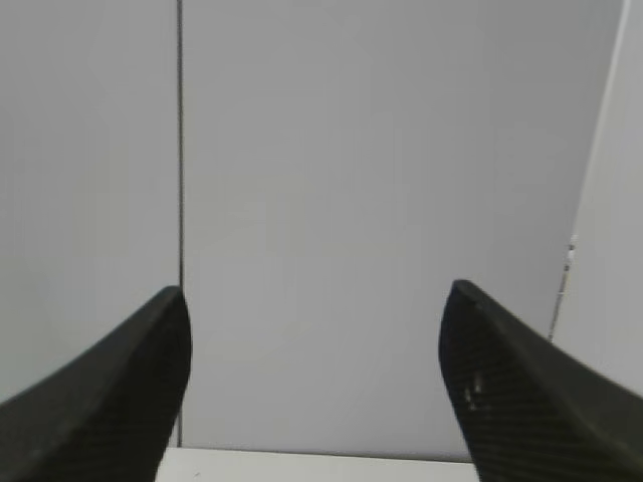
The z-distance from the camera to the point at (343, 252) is 487mm.
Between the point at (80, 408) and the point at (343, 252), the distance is 420mm.
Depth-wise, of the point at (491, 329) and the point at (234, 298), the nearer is the point at (491, 329).
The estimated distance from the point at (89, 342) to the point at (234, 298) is 156mm.
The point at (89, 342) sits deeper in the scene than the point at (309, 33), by 80mm.
